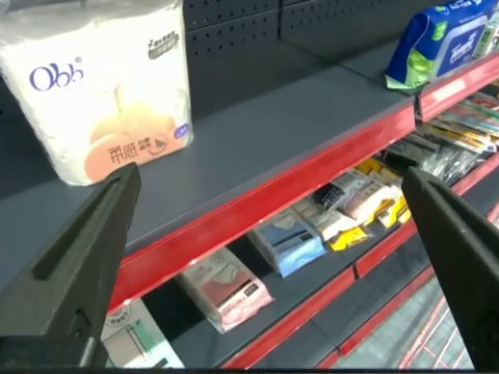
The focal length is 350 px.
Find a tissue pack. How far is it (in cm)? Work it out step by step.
Pixel: (98, 88)
Opposite edges: (13, 94), (188, 80)
Apparent size = √((188 − 13)² + (94 − 80)²) = 176 px
Real size ≈ 15.5 cm
Distance from the camera = focal length × real size ÷ apparent size = 350 × 15.5 ÷ 176 = 30.8 cm
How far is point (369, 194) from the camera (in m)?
0.82
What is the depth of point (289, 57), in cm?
59.7
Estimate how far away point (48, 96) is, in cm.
29.1
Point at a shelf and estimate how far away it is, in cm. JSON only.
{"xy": [259, 135], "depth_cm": 42.0}
